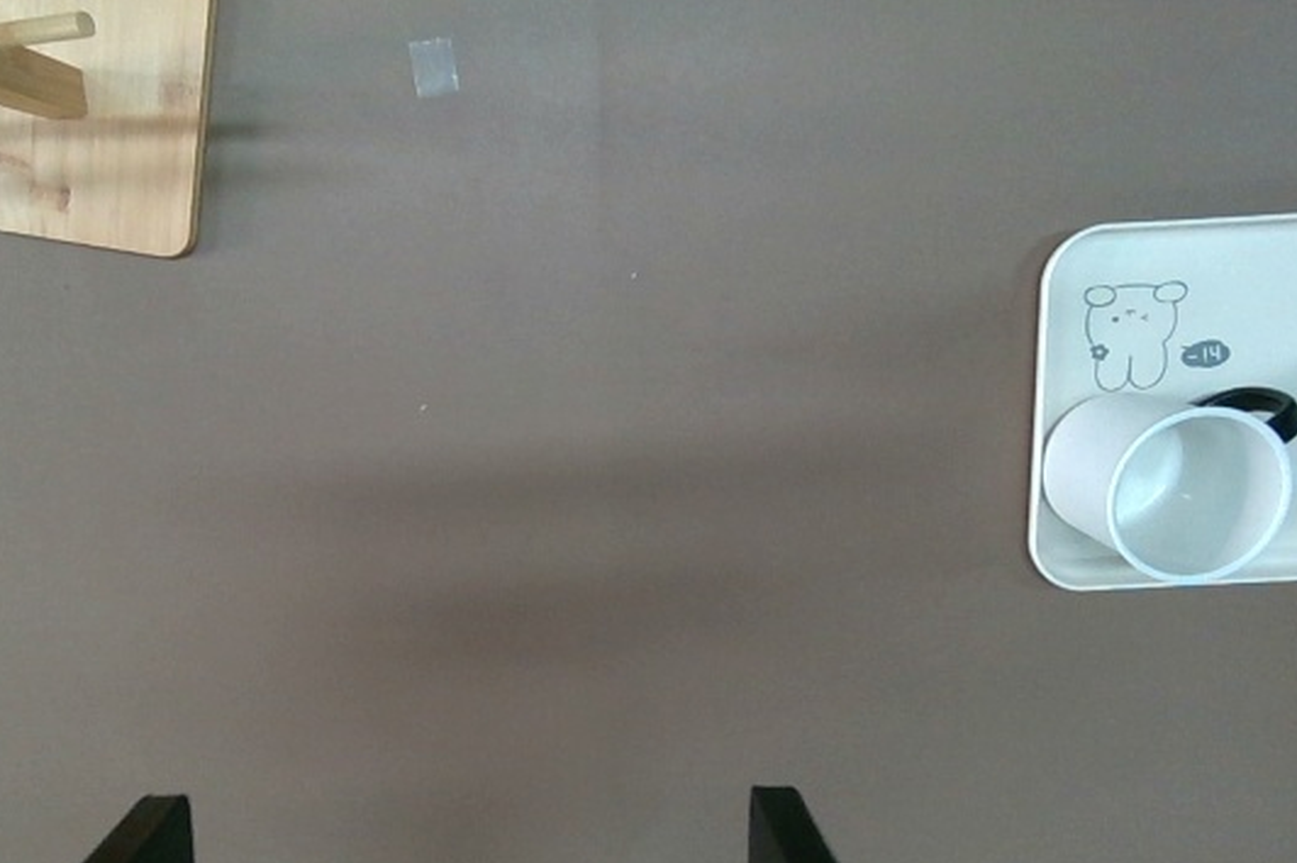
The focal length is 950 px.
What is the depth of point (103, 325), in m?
0.559
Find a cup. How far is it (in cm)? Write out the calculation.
Pixel: (1176, 483)
Opposite edges: (1173, 401), (1173, 581)
Span in pixels = 581 - 401 = 180 px
Real span: about 9.8 cm
Distance = focal length * real span / span in pixels = 950 * 9.8 / 180 = 51.7 cm
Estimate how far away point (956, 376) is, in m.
0.559
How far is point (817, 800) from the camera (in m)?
0.616
